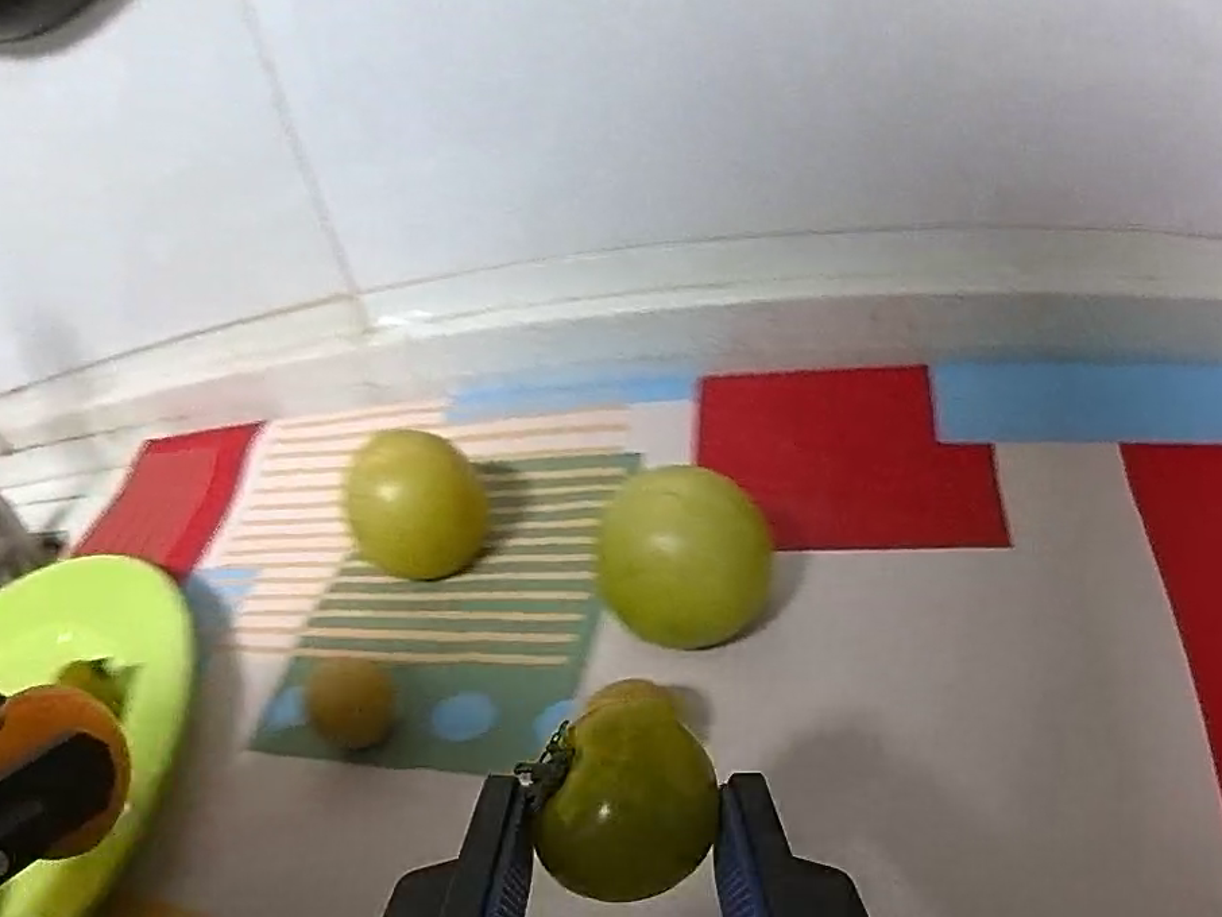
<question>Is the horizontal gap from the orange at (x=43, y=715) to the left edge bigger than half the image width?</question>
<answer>no</answer>
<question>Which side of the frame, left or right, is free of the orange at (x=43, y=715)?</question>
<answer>right</answer>
